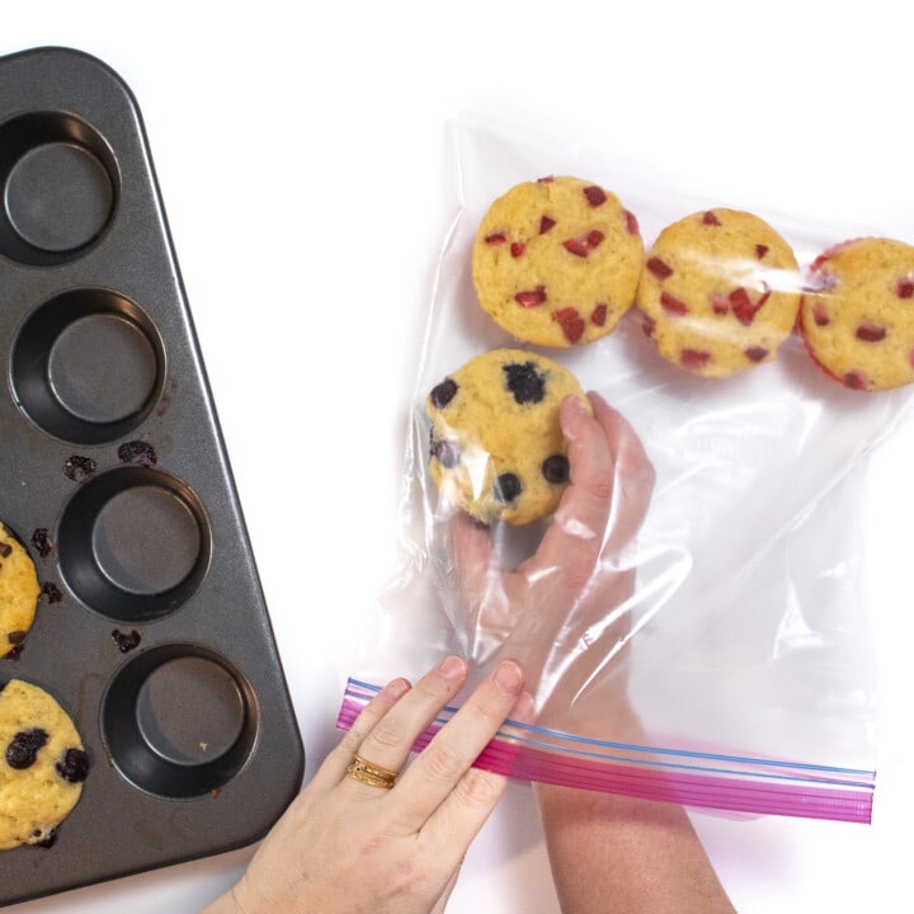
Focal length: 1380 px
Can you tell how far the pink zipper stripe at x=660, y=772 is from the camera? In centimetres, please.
58.5 cm
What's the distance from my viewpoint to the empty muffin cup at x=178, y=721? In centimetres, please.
66.1 cm
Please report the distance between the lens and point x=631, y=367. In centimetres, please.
63.6 cm
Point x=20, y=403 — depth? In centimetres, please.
64.4 cm
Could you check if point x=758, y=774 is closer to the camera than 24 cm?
no
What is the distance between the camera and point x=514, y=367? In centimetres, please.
61.8 cm
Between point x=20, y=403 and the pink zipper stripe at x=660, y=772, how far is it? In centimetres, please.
33.6 cm
